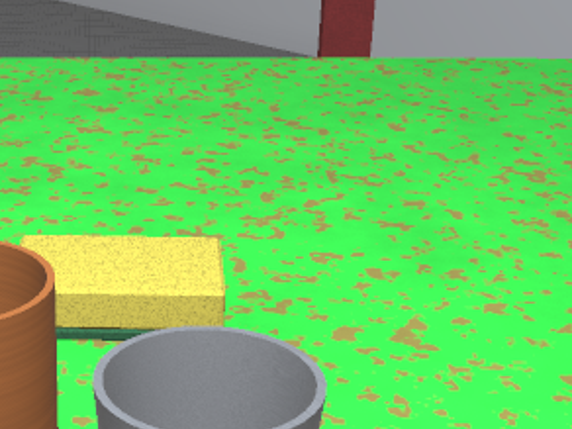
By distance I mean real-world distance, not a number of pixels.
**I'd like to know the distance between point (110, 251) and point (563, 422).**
10 in

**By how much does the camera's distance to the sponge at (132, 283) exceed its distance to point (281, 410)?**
8 in

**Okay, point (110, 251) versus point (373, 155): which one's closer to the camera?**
Point (110, 251)

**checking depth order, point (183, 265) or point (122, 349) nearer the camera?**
Point (122, 349)

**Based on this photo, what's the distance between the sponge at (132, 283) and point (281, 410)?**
9 in

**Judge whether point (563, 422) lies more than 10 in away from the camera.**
Yes

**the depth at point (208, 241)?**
27 in

